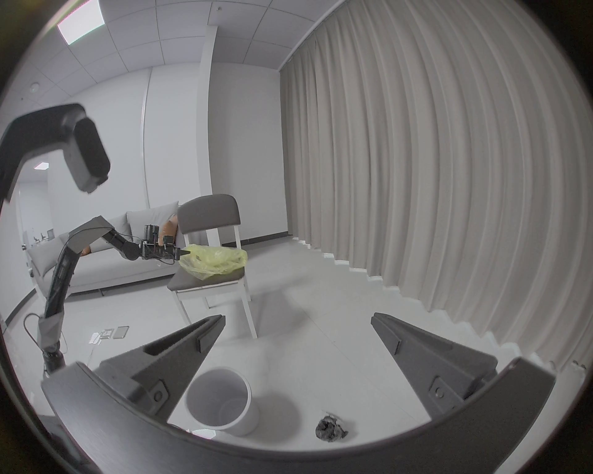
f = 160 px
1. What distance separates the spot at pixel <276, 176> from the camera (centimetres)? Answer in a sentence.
Relative to the camera, the spot at pixel <276, 176> sits at a depth of 238.3 centimetres.
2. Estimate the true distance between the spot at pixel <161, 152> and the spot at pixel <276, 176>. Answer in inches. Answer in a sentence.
The straight-line distance between the spot at pixel <161, 152> and the spot at pixel <276, 176> is 67.7 inches.
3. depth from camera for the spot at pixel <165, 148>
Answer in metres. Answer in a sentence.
From where the picture was taken, the spot at pixel <165, 148> is about 1.579 metres away.
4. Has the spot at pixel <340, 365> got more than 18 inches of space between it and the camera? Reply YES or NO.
YES.
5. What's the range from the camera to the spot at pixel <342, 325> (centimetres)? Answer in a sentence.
The spot at pixel <342, 325> is at a depth of 86.8 centimetres.
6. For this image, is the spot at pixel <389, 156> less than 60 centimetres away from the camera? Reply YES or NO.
NO.
